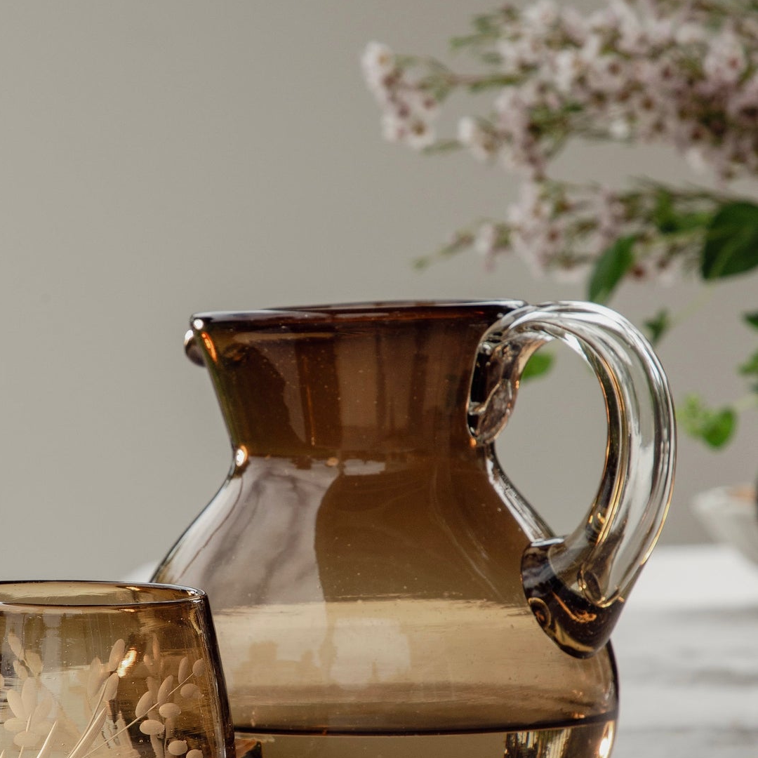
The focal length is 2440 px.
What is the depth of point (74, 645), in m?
0.696
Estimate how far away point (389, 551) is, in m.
0.789
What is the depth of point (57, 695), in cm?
69.6
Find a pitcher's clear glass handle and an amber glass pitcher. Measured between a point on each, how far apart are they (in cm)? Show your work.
Pitcher's clear glass handle: at (631, 462), depth ≈ 76.2 cm
Amber glass pitcher: at (415, 589), depth ≈ 78.0 cm
Difference across the image ≈ 7.7 cm
Depth difference = 78.0 − 76.2 = 1.8 cm
Distance = √(difference across the image² + depth difference²) = √(7.7² + 1.8²) = 7.9 cm
